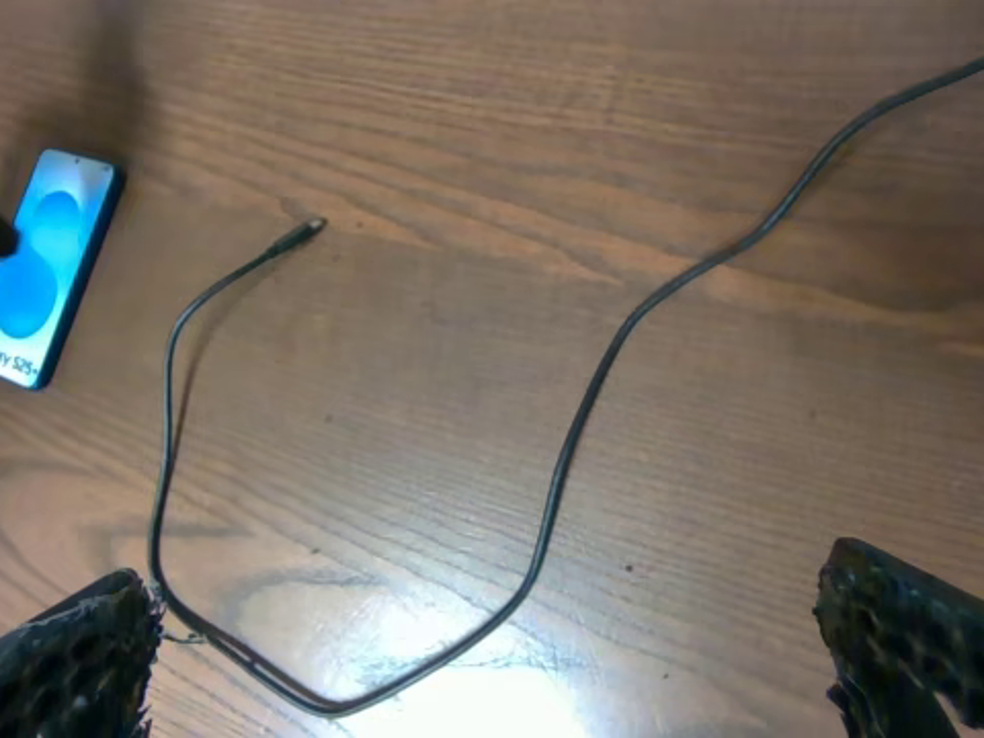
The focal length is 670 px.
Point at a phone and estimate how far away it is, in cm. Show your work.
Location: (76, 183)
Opposite edges: (3, 375), (86, 158)
Span in pixels = √((86 − 3)² + (375 − 158)²) = 232 px
Actual span ≈ 15.2 cm
Distance = focal length × actual span ÷ span in pixels = 670 × 15.2 ÷ 232 = 43.9 cm
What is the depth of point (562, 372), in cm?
33.5
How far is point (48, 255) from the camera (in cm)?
43.3
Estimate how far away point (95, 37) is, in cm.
46.4
